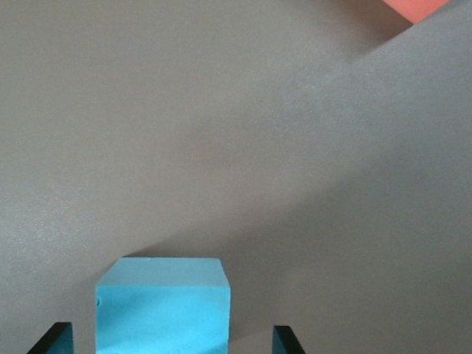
- Along the image's horizontal, which way should someone push the light blue block at 163,308 to move it toward the placed pink block at 416,15, left or right?
- right
- Reading the image from its top edge downward, does the light blue block at 163,308 come before the placed pink block at 416,15?
- no
- If a level laser beam moves downward across the image from its top, which of the placed pink block at 416,15 or the light blue block at 163,308 does it cross first?
- the placed pink block
- Suppose a gust pushed the light blue block at 163,308 rightward in the camera's view. Would that bring it nearer to the placed pink block at 416,15 side to side?
- yes
